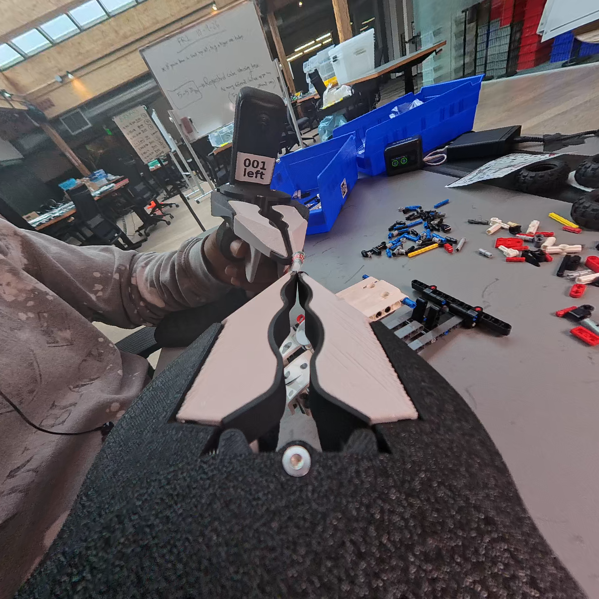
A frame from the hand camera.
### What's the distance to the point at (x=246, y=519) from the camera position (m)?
0.044 m

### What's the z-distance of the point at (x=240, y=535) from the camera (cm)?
4.2 cm

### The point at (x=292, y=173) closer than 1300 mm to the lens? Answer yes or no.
Yes

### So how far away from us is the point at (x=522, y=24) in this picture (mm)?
3384 mm

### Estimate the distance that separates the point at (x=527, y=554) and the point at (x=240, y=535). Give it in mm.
49 mm

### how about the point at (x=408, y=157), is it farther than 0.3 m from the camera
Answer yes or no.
Yes

